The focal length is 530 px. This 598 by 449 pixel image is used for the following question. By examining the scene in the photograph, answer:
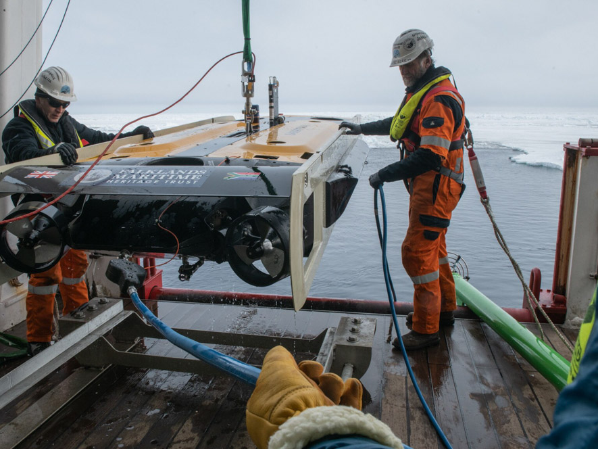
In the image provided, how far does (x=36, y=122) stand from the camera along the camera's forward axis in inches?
122

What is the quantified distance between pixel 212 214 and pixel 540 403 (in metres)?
1.81

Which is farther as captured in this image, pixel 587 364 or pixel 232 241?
pixel 232 241

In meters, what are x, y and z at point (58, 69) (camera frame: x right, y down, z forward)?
(-1.49, -0.95, 3.20)

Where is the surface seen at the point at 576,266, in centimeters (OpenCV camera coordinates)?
(178, 27, 352)

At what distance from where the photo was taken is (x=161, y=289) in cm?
426

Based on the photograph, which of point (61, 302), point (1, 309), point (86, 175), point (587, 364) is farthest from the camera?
point (61, 302)

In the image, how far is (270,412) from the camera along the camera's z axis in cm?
109

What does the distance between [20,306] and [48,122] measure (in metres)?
1.27

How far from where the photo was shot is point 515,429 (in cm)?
240

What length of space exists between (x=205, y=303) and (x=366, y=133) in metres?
1.77

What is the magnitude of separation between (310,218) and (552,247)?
5572mm

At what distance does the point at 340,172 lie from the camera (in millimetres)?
2993

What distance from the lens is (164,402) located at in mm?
2569

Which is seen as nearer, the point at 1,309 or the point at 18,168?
the point at 18,168

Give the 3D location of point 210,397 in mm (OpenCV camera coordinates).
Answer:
(-441, 862, 2615)

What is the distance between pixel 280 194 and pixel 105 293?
2.58 meters

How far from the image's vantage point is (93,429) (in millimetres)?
2319

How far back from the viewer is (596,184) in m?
3.43

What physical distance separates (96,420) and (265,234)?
1220 mm

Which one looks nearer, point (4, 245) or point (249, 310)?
point (4, 245)

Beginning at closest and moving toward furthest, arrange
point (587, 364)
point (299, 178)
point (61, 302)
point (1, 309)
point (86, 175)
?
1. point (587, 364)
2. point (299, 178)
3. point (86, 175)
4. point (1, 309)
5. point (61, 302)

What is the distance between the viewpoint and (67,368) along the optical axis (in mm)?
2879
